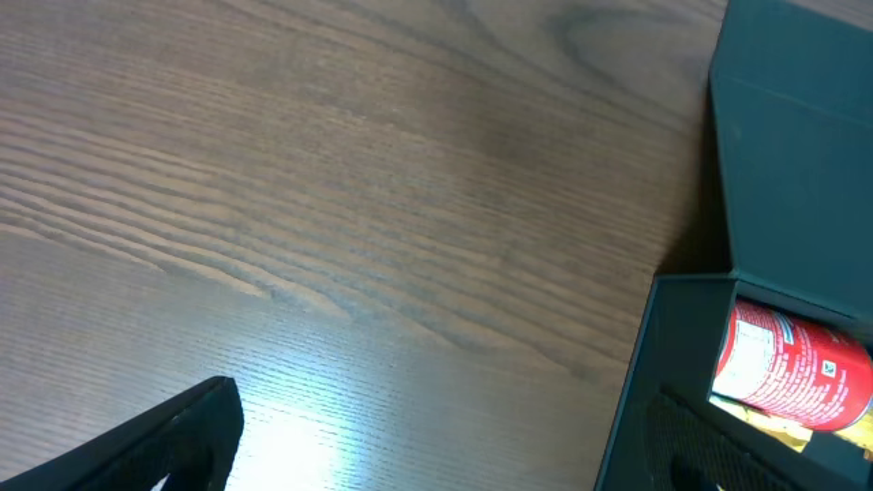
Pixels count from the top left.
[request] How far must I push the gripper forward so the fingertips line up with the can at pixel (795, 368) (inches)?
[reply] 5.1in.
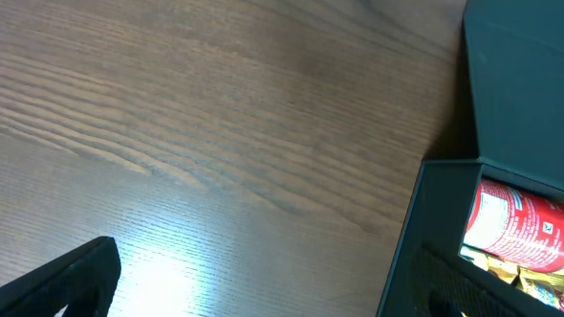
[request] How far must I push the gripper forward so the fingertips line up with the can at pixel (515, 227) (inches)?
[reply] 5.0in.
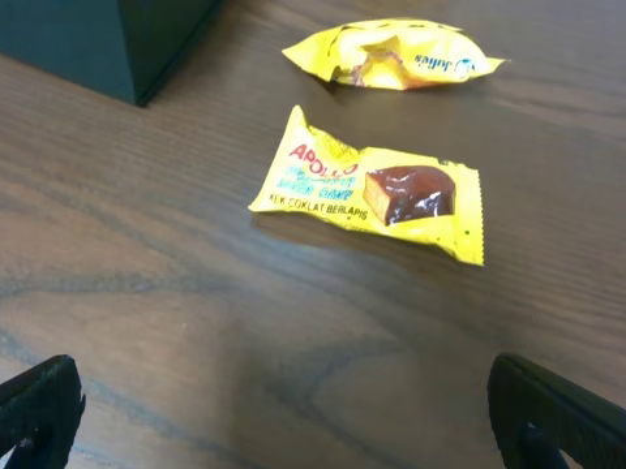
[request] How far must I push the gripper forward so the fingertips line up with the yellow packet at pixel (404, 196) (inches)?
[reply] 4.5in.
